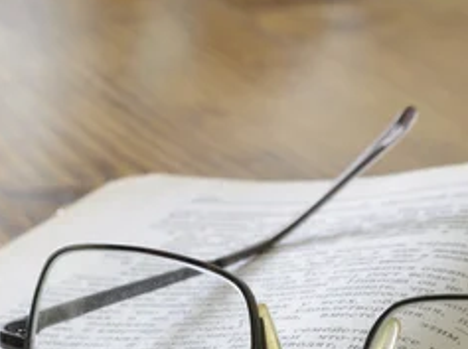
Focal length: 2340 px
the eyeglass temple arm located at (x=184, y=273) depth (from camera) (cm):
46.2
point (x=129, y=318)–the eyeglass temple arm located at (x=184, y=273) distance (cm):
1.5
point (x=234, y=322) / point (x=283, y=200) distance (cm):
9.3
far object point (x=283, y=200) vs point (x=129, y=318):
point (x=283, y=200)
point (x=95, y=135) distance to camera (cm):
61.0
